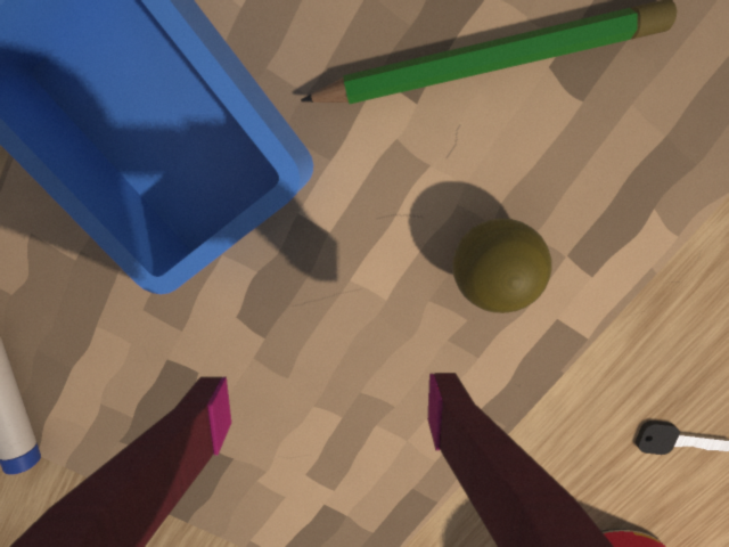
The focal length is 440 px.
| forward end effector travel left to the pencil near (500,54) | 48 millimetres |
| measured depth of the key | 236 millimetres |
| vertical gripper jog to the tray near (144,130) in wrist frame | 90 millimetres up |
